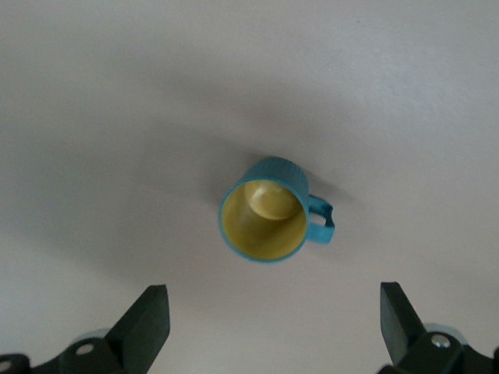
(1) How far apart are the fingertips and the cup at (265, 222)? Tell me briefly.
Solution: Around 24.4 cm to the cup at (265, 222).
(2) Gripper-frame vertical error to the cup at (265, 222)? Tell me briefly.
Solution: The gripper should go 4.1 cm down.
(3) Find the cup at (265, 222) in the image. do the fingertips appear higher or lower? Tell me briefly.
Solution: The fingertips are lower in the image.
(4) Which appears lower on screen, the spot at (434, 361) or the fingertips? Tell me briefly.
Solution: In the image, the spot at (434, 361) appears lower than the fingertips.
